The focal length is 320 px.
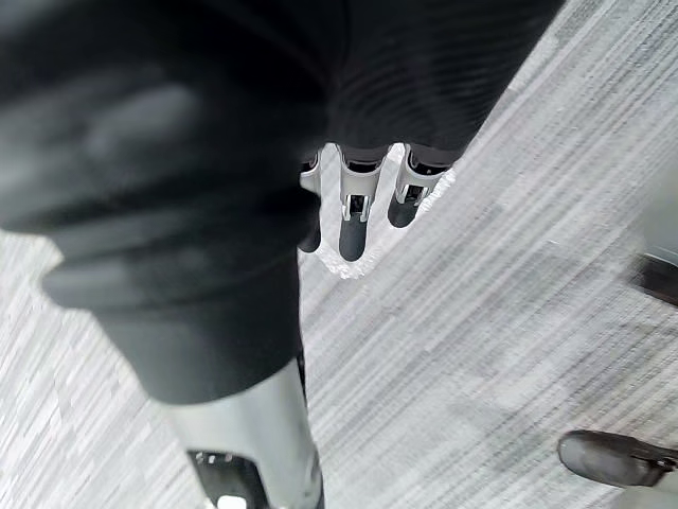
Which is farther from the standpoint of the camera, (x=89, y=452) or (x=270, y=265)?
(x=89, y=452)

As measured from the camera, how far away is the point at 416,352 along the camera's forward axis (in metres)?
0.600

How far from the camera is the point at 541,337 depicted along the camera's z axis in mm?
512

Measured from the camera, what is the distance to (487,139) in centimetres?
59.9

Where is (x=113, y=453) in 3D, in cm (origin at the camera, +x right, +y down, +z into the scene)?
(-73.2, 62.9, 107.6)

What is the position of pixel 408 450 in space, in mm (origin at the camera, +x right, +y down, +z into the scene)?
(140, 332, 582)

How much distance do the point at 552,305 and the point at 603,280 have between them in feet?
0.255

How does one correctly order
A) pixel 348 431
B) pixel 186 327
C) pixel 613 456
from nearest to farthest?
1. pixel 186 327
2. pixel 613 456
3. pixel 348 431

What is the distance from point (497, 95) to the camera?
8.0 centimetres

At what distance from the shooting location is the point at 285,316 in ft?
0.225

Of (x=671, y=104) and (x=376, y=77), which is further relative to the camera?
(x=671, y=104)

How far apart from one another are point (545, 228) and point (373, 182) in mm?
516

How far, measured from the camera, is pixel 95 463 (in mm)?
1130

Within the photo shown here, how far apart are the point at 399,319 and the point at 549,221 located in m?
0.303

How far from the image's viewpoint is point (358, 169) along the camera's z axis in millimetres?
130

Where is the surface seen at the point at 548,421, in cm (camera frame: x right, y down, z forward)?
(33.5, 23.9, 49.3)

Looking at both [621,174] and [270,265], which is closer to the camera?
[270,265]

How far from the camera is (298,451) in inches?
2.93

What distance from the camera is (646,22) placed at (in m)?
0.501

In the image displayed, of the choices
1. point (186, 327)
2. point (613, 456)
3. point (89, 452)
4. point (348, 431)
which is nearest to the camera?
point (186, 327)

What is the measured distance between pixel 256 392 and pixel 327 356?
65.2 cm

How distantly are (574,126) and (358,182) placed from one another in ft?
1.948

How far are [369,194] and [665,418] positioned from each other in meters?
0.578
